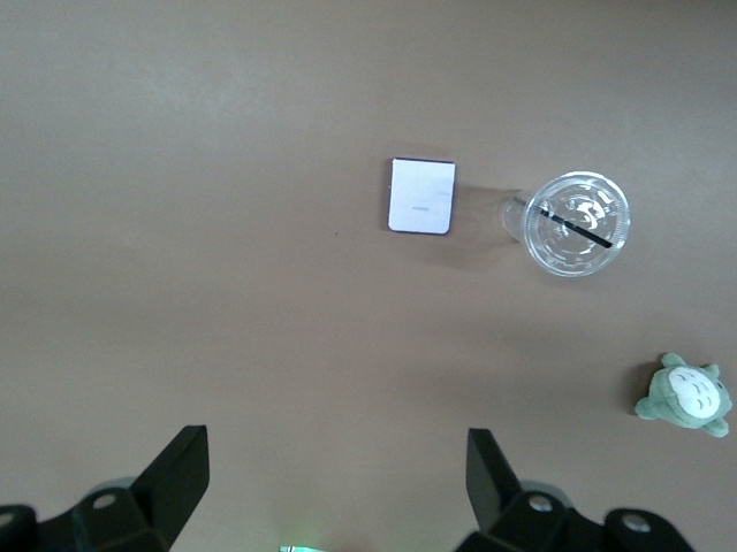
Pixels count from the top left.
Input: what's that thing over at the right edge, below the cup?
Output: a small green plush toy with a white belly
Input: Can you tell how far the point at (422, 197) is from the camera (centimeters)? A rough figure will do.
Output: Roughly 53 cm.
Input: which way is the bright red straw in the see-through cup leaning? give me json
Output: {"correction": "the straw-like stick in the cup is black, not red", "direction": "it slants from upper left to lower right"}
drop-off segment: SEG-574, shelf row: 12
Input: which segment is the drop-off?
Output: SEG-574
Input: is pixel (539, 40) further away than 23 cm from cam
Output: Yes.
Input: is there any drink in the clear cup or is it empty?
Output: the clear cup looks empty, with just a dark straw or stick in it.
